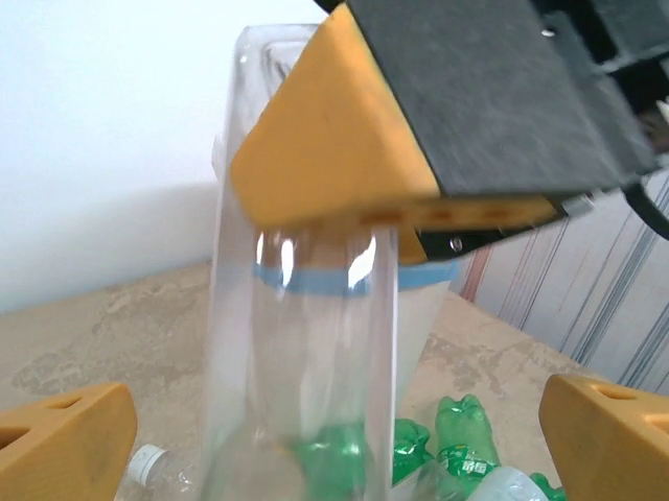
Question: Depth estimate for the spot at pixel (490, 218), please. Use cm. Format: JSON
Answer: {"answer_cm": 8.7}

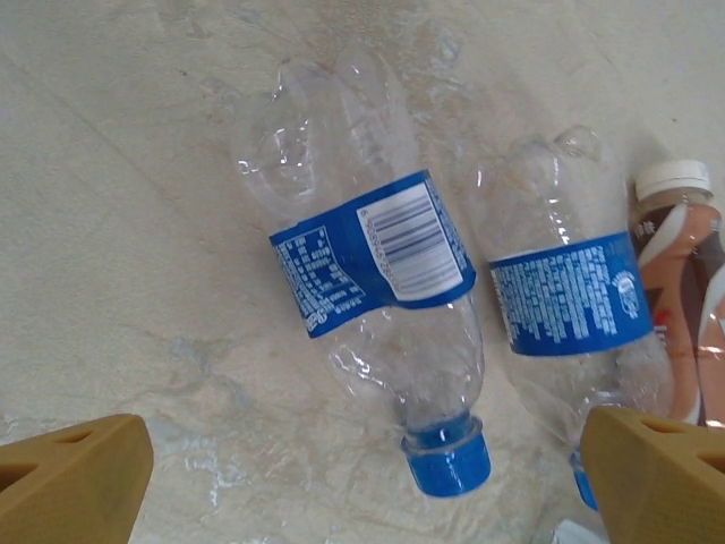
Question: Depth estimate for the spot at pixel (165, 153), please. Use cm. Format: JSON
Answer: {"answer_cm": 16.8}

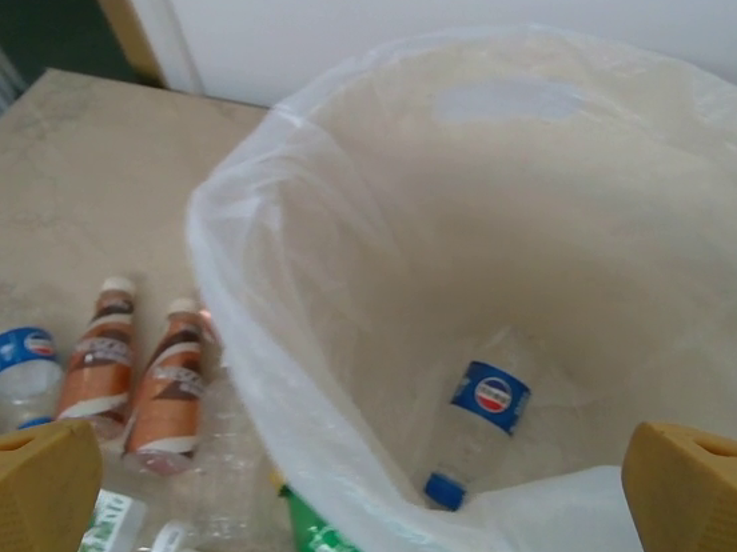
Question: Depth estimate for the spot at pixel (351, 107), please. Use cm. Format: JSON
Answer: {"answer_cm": 27.6}

